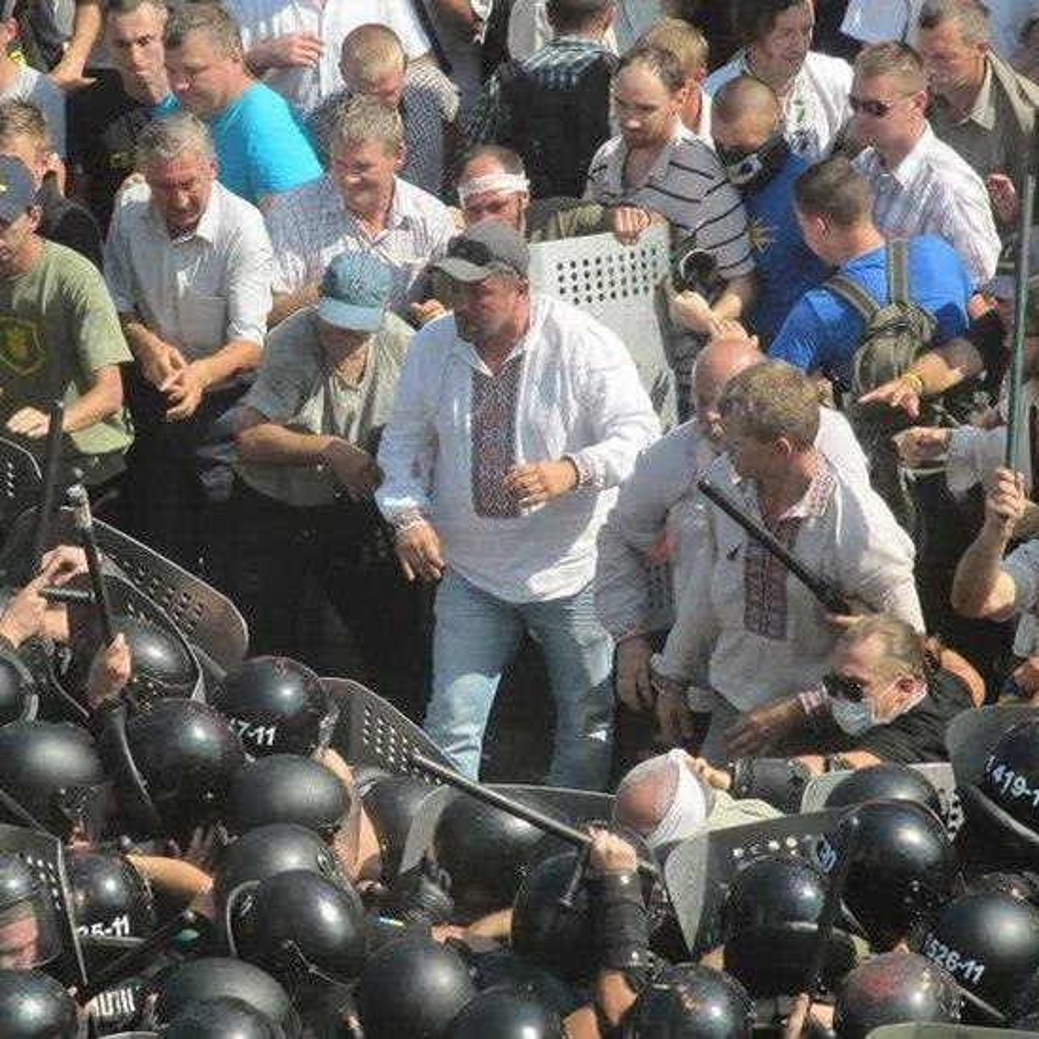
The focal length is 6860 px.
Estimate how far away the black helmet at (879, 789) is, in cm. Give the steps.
Opposite edges: (826, 796), (947, 809)
Physical size ≈ 31.0 cm
Apparent size = √((947 - 826)² + (809 - 796)²) = 122 px
Distance = focal length · physical size / apparent size = 6860 · 31.0 / 122 = 1743.1 cm
